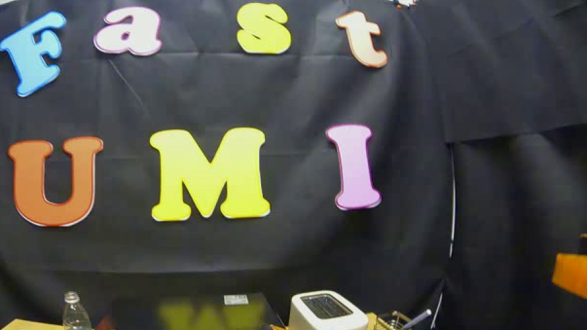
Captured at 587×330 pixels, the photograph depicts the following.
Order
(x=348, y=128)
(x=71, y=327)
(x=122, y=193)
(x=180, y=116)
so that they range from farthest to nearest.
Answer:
(x=348, y=128)
(x=180, y=116)
(x=122, y=193)
(x=71, y=327)

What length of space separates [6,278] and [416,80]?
60.19 inches

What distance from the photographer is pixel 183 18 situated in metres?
0.885

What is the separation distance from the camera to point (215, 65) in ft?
2.959

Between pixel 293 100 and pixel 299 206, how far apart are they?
372mm

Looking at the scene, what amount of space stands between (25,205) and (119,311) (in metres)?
0.511

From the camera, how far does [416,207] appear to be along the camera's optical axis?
0.978 m

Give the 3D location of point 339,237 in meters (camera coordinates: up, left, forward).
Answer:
(-0.231, -0.142, 0.887)

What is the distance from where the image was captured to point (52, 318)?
1.874ft

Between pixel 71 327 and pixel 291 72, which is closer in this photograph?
pixel 71 327

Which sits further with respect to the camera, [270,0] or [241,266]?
[270,0]

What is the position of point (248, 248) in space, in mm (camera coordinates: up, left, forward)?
(-254, 114, 800)

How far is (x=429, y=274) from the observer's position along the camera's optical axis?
0.980m

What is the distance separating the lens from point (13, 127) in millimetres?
628

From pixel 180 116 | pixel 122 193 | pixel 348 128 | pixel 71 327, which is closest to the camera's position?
pixel 71 327

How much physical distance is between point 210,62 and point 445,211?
95.5 centimetres

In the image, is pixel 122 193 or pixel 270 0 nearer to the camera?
pixel 122 193

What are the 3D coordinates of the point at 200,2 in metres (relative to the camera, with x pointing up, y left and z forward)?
(0.649, 0.265, 0.909)

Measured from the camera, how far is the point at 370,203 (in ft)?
3.075

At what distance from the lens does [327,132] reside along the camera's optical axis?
950 mm

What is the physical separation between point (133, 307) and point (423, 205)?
3.002 feet

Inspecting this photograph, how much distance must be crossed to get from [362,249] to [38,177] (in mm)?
986

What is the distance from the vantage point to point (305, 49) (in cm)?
101.3
